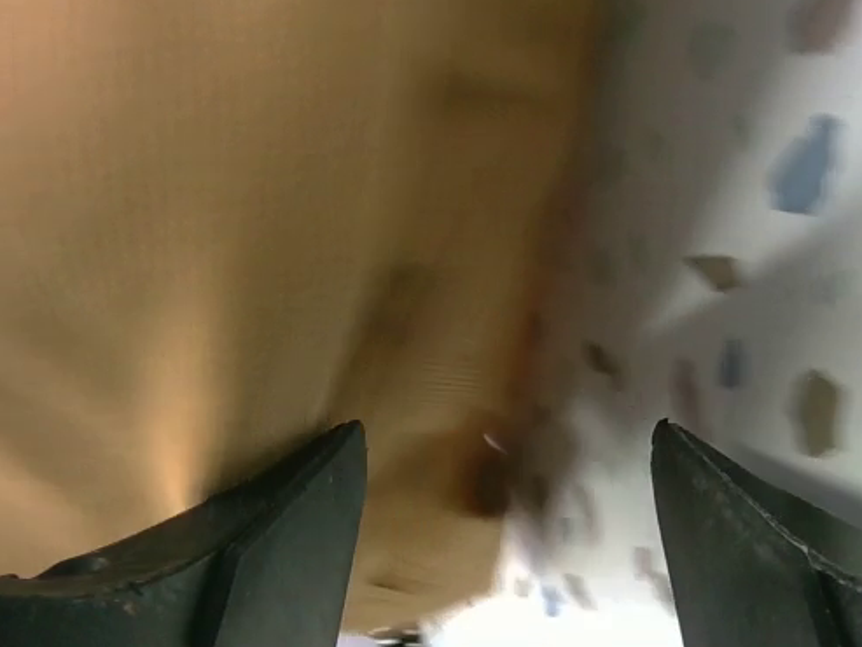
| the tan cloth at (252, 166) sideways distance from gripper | left: 39 millimeters |
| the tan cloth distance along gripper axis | 8 millimeters |
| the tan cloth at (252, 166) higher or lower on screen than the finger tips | higher |
